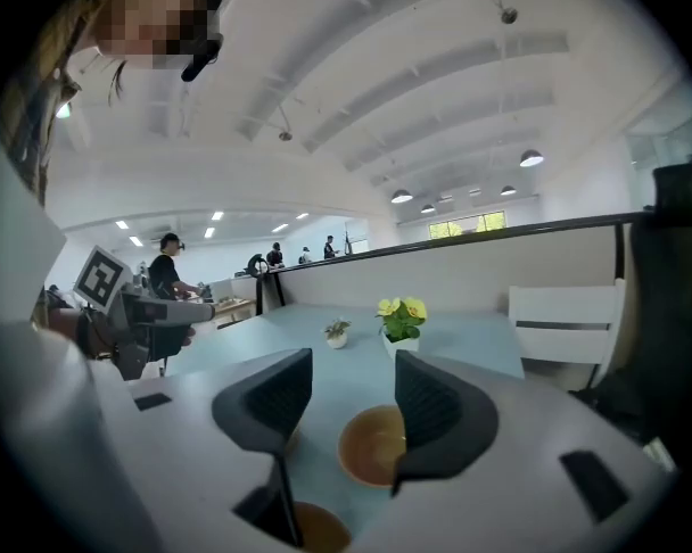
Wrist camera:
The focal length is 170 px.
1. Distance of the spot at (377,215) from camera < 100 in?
No
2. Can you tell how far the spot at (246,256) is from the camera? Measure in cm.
Roughly 483.8 cm
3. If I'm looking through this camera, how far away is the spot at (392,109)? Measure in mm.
Roughly 2300 mm
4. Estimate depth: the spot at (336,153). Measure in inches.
Roughly 136.8 in
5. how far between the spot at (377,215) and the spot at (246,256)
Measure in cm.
Roughly 423.4 cm
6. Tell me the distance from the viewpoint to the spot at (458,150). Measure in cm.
Roughly 309.5 cm
